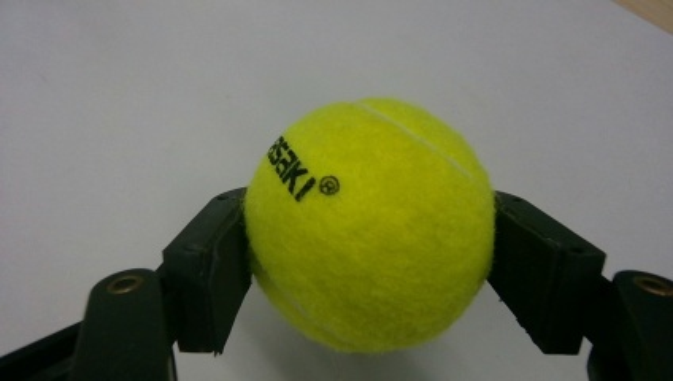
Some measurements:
Question: Looking at this photo, what's the depth of the tennis ball near x=370, y=210 (centimetres)? Tell me briefly.
Answer: Approximately 6.7 cm.

Question: need width of the tennis ball near x=370, y=210
Measure in centimetres. Tell me briefly.
Answer: Roughly 5.5 cm.

